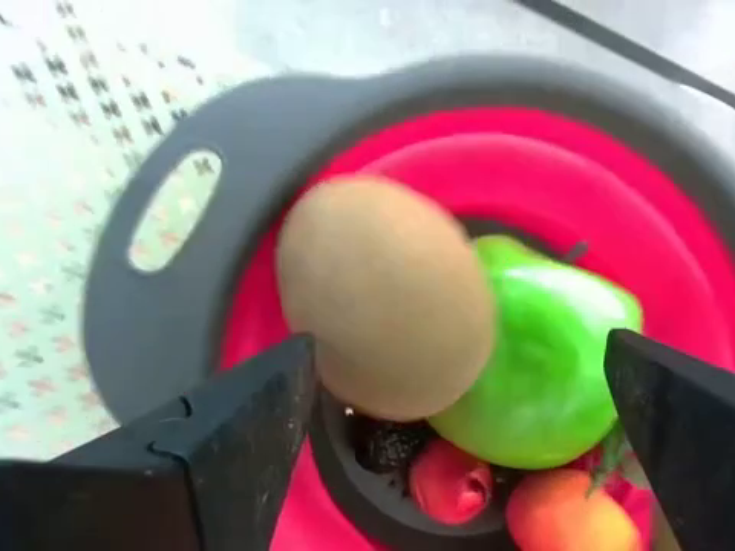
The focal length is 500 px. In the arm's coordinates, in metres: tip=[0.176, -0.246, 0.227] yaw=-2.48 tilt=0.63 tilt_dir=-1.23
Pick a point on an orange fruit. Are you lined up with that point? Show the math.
Orange fruit: pixel (562, 519)
Spot straight below the gripper: (450, 362)
Gap right in the image ≈ 0.043 m
Gap up in the image ≈ -0.045 m
Image right, in the arm's axes = (cos(yaw), sin(yaw)) = (cos(-2.48), sin(-2.48)) = (-0.789, -0.614)
Image up, in the arm's axes = (-sin(yaw), cos(yaw)) = (0.614, -0.789)
Move = gap right · image right + gap up · image up = 0.043 · (-0.789, -0.614) + (-0.045) · (0.614, -0.789) = (-0.062, 0.009) m
Goal = tip + move = (0.176, -0.246) + (-0.062, 0.009) = (0.114, -0.237) m
Length of the move = √((-0.062)² + 0.009²) = 0.063 m
Lined up (within 0.02 m)? 0.063 ≥ 0.02, so no
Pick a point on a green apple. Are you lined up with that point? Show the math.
Green apple: pixel (532, 414)
Spot straight below the gripper: (450, 362)
Gap right in the image ≈ 0.029 m
Gap up in the image ≈ -0.014 m
Image right, in the arm's axes = (cos(yaw), sin(yaw)) = (cos(-2.48), sin(-2.48)) = (-0.789, -0.614)
Image up, in the arm's axes = (-sin(yaw), cos(yaw)) = (0.614, -0.789)
Move = gap right · image right + gap up · image up = 0.029 · (-0.789, -0.614) + (-0.014) · (0.614, -0.789) = (-0.031, -0.007) m
Goal = tip + move = (0.176, -0.246) + (-0.031, -0.007) = (0.145, -0.253) m
Length of the move = √((-0.031)² + (-0.007)²) = 0.032 m
Lined up (within 0.02 m)? 0.032 ≥ 0.02, so no
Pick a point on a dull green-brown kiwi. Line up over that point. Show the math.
Dull green-brown kiwi: pixel (378, 270)
Spot straight below the gripper: (450, 362)
Gap right in the image ≈ -0.020 m
Gap up in the image ≈ 0.021 m
Image right, in the arm's axes = (cos(yaw), sin(yaw)) = (cos(-2.48), sin(-2.48)) = (-0.789, -0.614)
Image up, in the arm's axes = (-sin(yaw), cos(yaw)) = (0.614, -0.789)
Move = gap right · image right + gap up · image up = -0.020 · (-0.789, -0.614) + 0.021 · (0.614, -0.789) = (0.029, -0.004) m
Goal = tip + move = (0.176, -0.246) + (0.029, -0.004) = (0.205, -0.250) m
Length of the move = √(0.029² + (-0.004)²) = 0.029 m
Lined up before the move (within 0.02 m)? 0.029 ≥ 0.02, so no
